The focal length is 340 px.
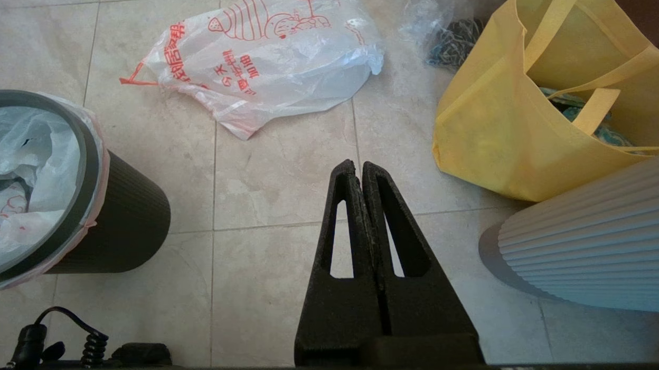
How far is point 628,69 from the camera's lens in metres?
0.381

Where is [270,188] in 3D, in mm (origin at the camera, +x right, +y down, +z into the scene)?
(-122, 7, 700)

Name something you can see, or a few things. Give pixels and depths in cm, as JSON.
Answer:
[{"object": "bin", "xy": [132, 221], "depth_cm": 55.2}, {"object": "new bag", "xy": [274, 62], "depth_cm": 68.2}]

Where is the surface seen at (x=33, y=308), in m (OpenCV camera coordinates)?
(-0.563, 0.234, 0.646)

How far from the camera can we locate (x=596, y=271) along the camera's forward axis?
14.89 inches

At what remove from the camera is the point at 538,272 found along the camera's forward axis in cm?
49.1

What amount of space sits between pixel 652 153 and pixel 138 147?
0.862 meters

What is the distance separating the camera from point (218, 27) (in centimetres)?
72.0

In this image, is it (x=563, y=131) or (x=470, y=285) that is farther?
(x=470, y=285)

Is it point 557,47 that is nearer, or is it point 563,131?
point 563,131

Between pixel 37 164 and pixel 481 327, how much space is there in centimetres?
75.7

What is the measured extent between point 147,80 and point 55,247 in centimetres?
47.9

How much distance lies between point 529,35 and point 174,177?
26.72 inches

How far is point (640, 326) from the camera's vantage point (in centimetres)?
60.2

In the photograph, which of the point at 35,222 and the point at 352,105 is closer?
the point at 35,222

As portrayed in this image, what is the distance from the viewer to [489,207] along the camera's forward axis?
675mm

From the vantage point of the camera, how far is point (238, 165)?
0.717 metres

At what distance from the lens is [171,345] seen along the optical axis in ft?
2.028
